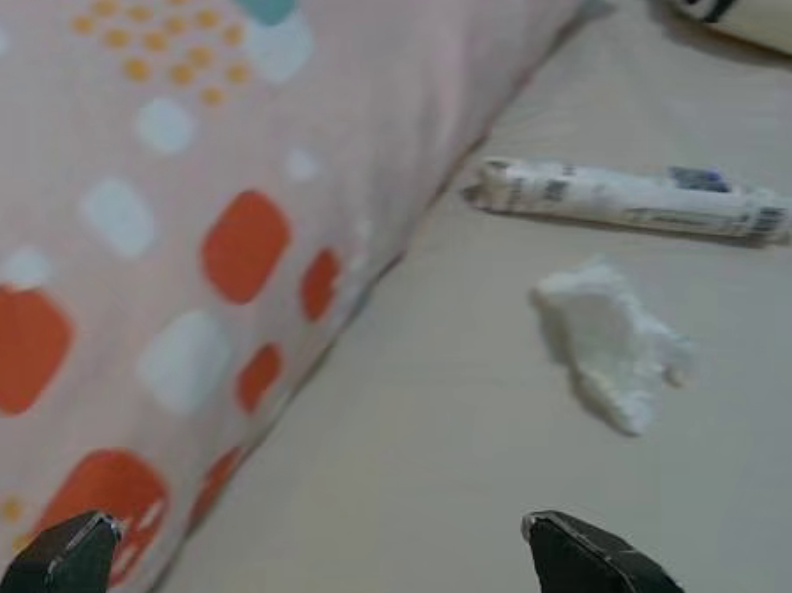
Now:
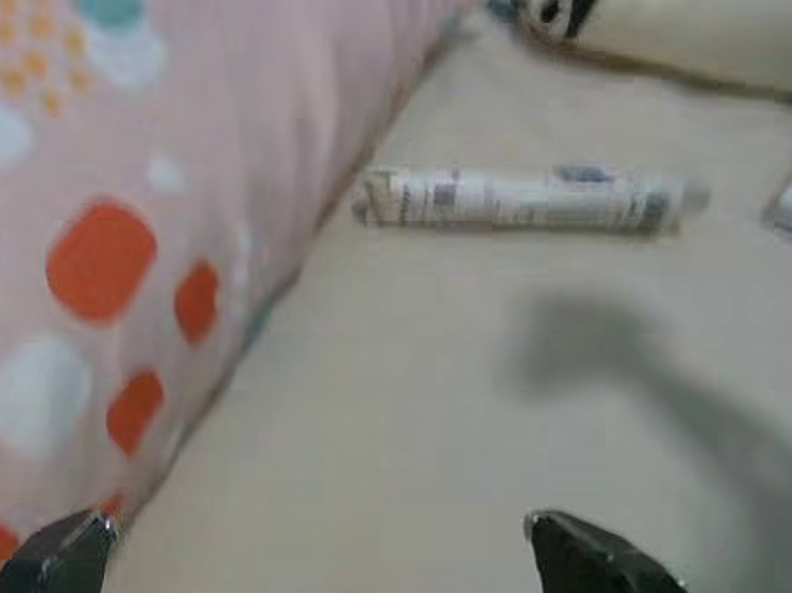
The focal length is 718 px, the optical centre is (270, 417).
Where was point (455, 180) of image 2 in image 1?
[569, 177]
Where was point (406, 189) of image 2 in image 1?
[519, 182]
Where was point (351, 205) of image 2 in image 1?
[462, 189]
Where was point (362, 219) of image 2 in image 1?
[470, 203]
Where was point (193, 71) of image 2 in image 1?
[335, 64]
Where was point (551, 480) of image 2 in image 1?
[618, 475]
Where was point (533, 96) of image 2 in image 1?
[661, 82]
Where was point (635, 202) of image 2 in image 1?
[748, 212]
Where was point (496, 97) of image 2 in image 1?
[622, 81]
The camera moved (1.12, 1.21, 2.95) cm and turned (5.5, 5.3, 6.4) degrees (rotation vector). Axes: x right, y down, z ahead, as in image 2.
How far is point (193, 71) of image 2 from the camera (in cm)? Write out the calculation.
Match in image 1: (335, 64)
Lens distortion: small
Corrected for the turn = (335, 64) rotated by (-5.5, -5.3, -6.4) degrees = (233, 145)
Parallax in y = 145 − 71 = 74 px
Pixels from centre = 145 − 417 = -272 px
Depth = (focal length × move down − pixels from centre × move ahead) ÷ parallax = (718 × 1.21 − (-272) × 2.95) ÷ 74 = (868.78 − (-802.4)) ÷ 74 = 1671.18 ÷ 74 = 22.6 cm
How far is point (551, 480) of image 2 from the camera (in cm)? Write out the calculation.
Match in image 1: (618, 475)
Lens distortion: small
Corrected for the turn = (618, 475) rotated by (-5.5, -5.3, -6.4) degrees = (550, 507)
Parallax in y = 507 − 480 = 27 px
Pixels from centre = 507 − 417 = 90 px
Depth = (focal length × move down − pixels from centre × move ahead) ÷ parallax = (718 × 1.21 − 90 × 2.95) ÷ 27 = (868.78 − 265.5) ÷ 27 = 603.28 ÷ 27 = 22.3 cm
